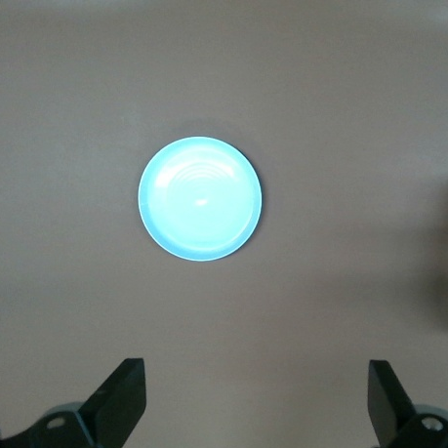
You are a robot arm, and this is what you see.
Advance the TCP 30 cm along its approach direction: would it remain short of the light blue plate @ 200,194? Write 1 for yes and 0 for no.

1

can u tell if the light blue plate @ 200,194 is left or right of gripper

left

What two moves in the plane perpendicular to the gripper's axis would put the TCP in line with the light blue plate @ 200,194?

left: 11.2 cm and up: 9.2 cm

